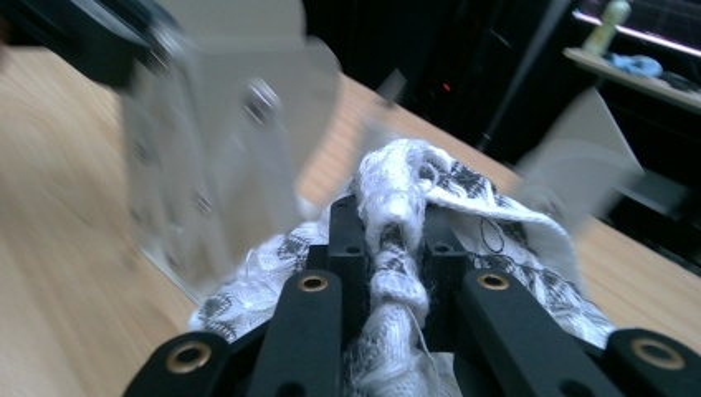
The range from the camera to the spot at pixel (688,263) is 162.6 cm.
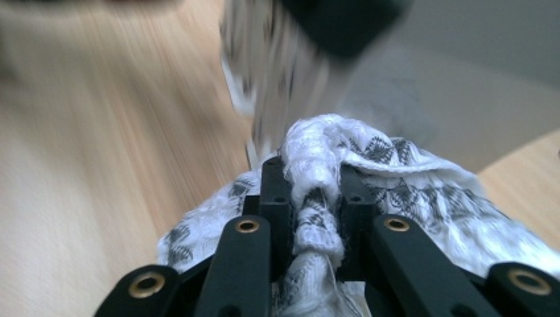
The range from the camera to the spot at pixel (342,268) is 7.7 cm.
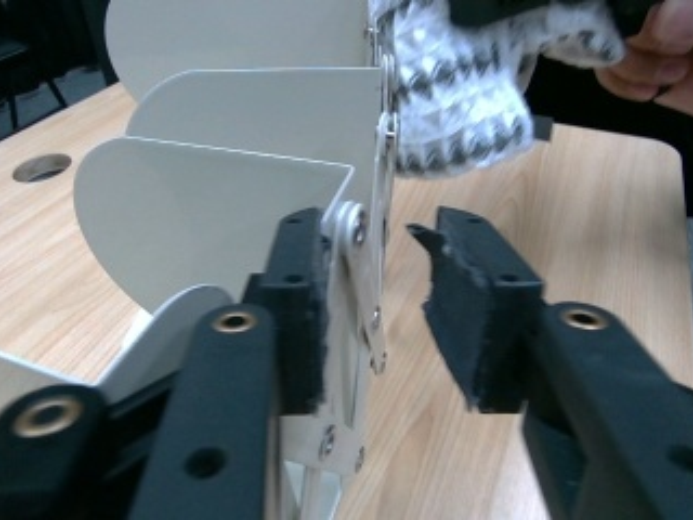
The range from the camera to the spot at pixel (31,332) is 28.1 cm.
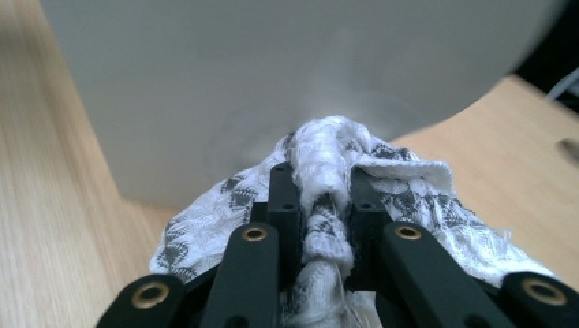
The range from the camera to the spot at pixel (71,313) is 13.2 cm.
